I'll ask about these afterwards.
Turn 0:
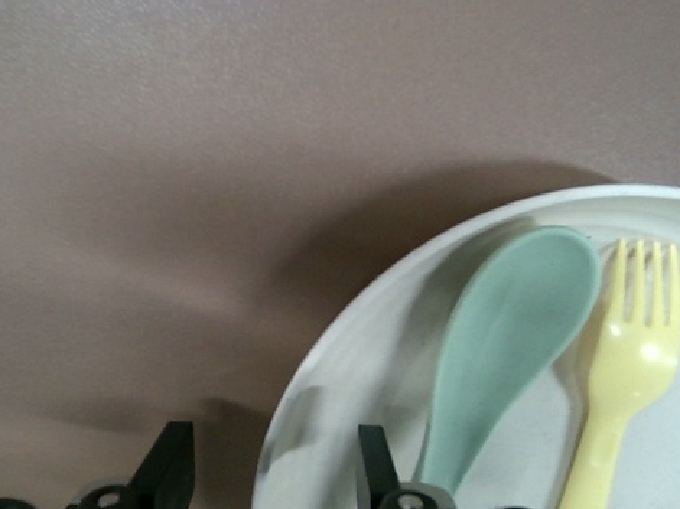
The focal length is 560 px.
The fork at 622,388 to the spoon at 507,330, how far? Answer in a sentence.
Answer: It's about 4.8 centimeters.
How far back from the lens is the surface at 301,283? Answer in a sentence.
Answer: I'd say 16.9 centimeters.
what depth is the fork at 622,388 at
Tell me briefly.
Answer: Around 18.0 centimeters.
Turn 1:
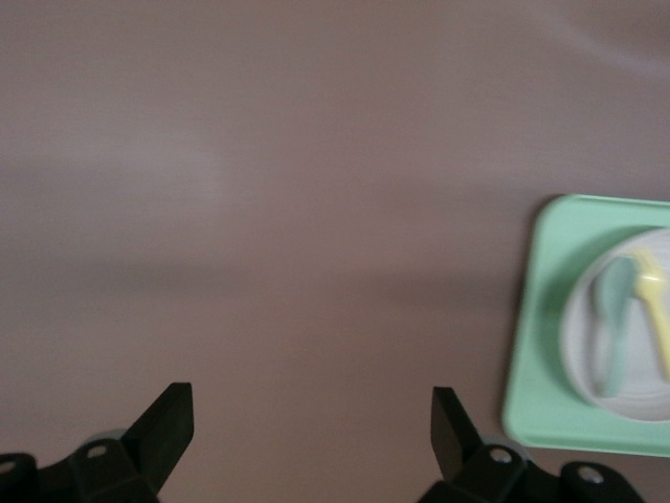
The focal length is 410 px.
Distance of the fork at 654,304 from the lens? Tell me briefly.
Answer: Close to 38.9 centimeters.
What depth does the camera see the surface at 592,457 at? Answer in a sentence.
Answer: I'd say 43.3 centimeters.
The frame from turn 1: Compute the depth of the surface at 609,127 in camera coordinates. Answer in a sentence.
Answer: It's 37.5 centimeters away.
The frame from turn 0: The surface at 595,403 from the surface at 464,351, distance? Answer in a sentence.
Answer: I'd say 5.5 centimeters.
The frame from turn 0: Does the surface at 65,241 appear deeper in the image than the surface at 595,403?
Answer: no
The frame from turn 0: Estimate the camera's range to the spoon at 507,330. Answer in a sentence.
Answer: It's about 16.5 centimeters away.
